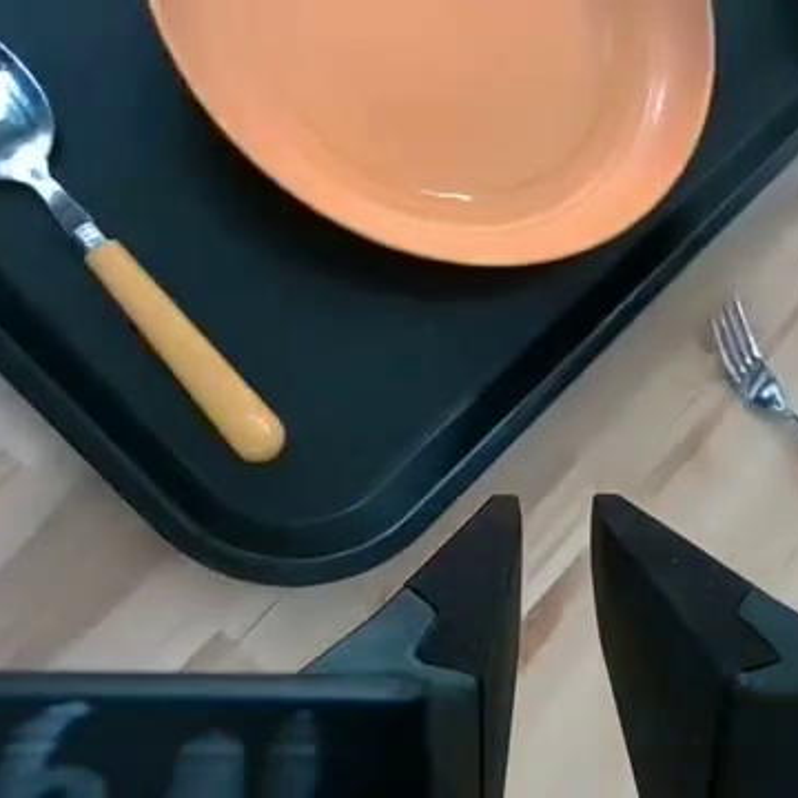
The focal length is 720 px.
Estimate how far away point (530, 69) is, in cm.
33.7
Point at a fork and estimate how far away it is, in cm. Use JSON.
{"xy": [754, 384], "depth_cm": 37.5}
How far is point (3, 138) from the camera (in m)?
0.250
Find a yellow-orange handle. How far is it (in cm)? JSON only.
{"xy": [242, 420], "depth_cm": 27.2}
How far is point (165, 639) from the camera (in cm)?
26.2
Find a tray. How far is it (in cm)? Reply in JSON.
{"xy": [411, 355], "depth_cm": 30.7}
